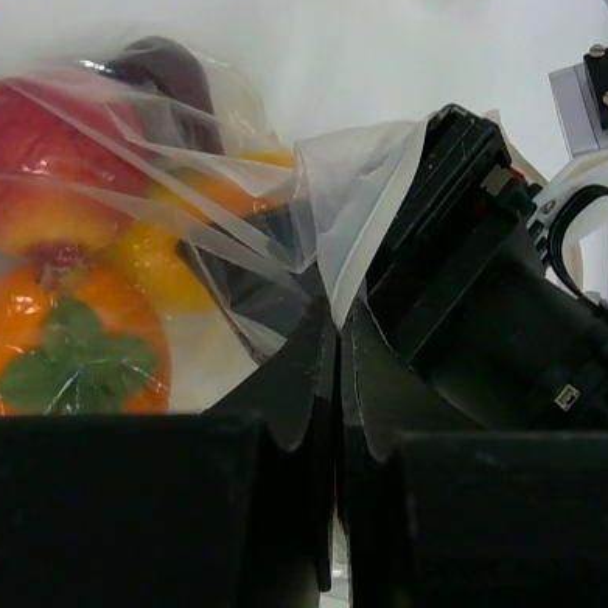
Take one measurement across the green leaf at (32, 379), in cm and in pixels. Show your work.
True size ≈ 1.9 cm
Edges: (11, 363), (57, 398)
Size in the image = sqrt((57 - 11)^2 + (398 - 363)^2) = 58 px
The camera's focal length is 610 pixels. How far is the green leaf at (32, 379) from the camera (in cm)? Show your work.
Distance = focal length * true size / size in the image = 610 * 1.9 / 58 = 20.0 cm
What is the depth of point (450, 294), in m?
0.184
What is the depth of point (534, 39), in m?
0.602
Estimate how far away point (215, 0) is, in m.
0.323
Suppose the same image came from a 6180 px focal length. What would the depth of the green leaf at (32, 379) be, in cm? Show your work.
Distance = focal length * true size / size in the image = 6180 * 1.9 / 58 = 202.4 cm
